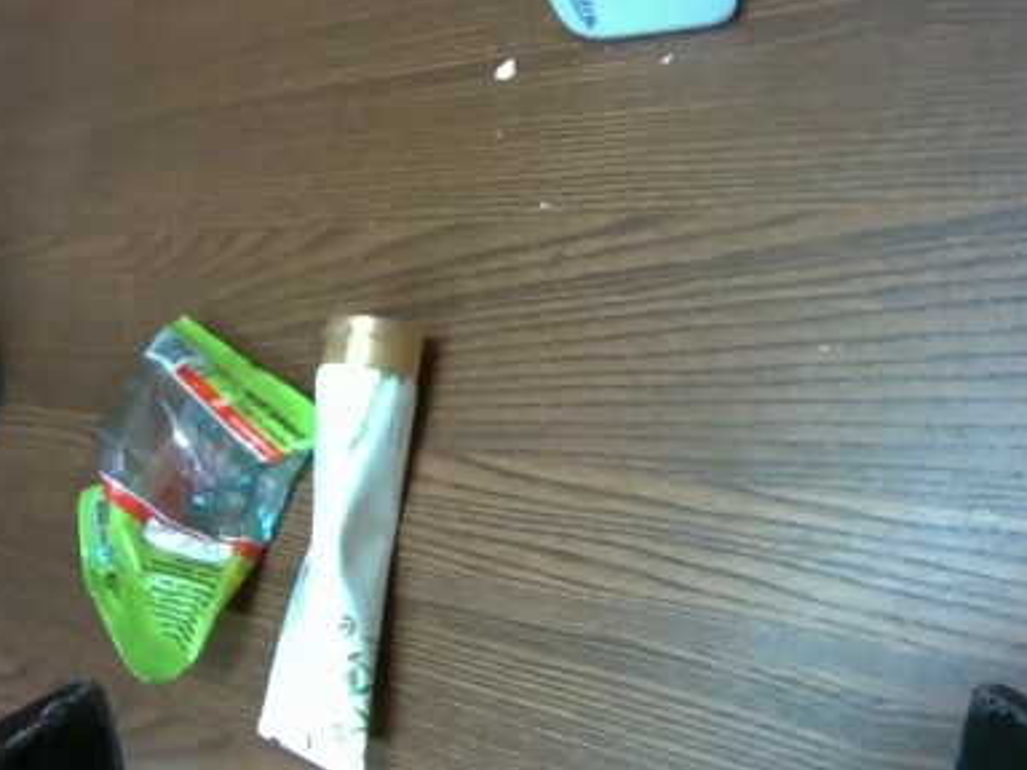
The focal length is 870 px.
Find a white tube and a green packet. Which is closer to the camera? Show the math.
White tube: pixel (316, 701), depth ≈ 39.9 cm
Green packet: pixel (209, 421), depth ≈ 46.1 cm
Compare the depths: 39.9 < 46.1
Closer: white tube
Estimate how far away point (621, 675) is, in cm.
36.6
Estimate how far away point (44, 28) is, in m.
0.68
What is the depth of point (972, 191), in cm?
34.1
